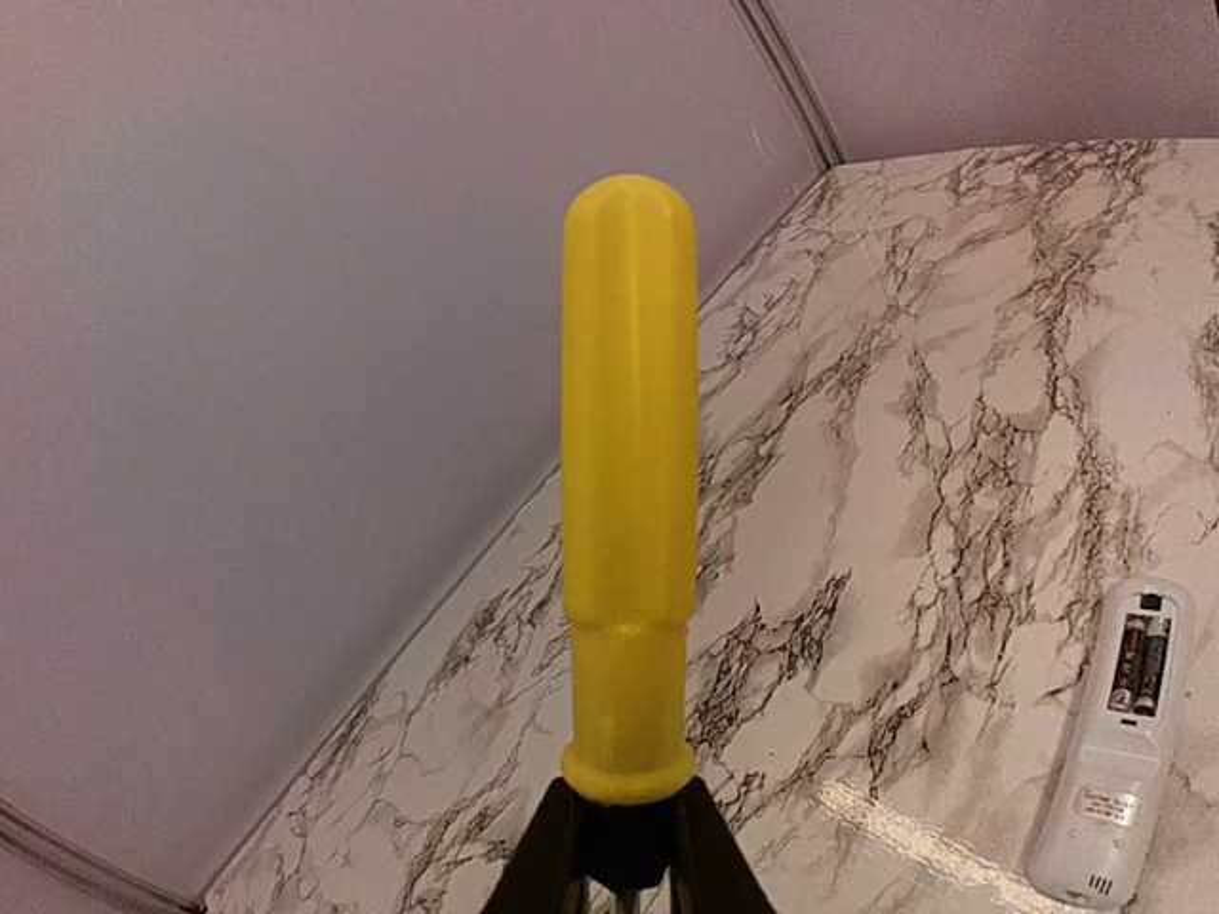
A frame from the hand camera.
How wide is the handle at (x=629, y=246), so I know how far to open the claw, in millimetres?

About 16 millimetres.

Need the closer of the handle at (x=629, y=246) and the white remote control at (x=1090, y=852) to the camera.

The handle.

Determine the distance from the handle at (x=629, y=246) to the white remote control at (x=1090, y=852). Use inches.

About 9.9 inches.

